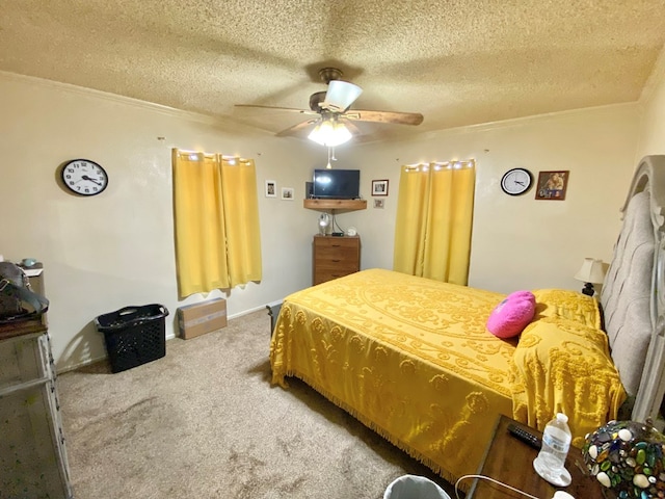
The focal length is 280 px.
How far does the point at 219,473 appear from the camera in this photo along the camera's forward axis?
1.52 metres

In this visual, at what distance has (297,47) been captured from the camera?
1571 mm

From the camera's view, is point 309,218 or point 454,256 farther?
point 309,218

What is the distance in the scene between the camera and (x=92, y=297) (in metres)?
2.48

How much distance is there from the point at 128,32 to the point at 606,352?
285 cm

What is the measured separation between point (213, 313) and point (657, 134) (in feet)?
13.1

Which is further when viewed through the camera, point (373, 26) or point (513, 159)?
point (513, 159)

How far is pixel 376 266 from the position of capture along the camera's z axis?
160 inches

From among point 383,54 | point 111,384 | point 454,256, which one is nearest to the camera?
point 383,54

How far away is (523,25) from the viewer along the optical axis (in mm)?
1335

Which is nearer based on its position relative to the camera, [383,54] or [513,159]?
[383,54]

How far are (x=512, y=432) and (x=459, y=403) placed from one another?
0.33 metres

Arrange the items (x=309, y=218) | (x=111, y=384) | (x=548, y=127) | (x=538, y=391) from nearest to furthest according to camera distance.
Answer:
(x=538, y=391)
(x=111, y=384)
(x=548, y=127)
(x=309, y=218)

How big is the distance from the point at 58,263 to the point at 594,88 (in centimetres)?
438

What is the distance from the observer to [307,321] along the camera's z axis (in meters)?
2.08

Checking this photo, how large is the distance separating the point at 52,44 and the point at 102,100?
82 cm

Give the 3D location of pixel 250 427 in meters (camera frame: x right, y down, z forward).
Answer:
(-0.54, 1.18, 1.83)

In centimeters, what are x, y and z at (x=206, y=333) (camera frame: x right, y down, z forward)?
(-142, 94, 312)

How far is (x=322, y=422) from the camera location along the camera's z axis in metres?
1.89

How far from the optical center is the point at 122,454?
1.62 m

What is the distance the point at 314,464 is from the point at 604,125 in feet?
11.3

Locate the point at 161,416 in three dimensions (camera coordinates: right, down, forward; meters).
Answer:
(-1.18, 1.15, 1.92)

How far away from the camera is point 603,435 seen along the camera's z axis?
29.3 inches
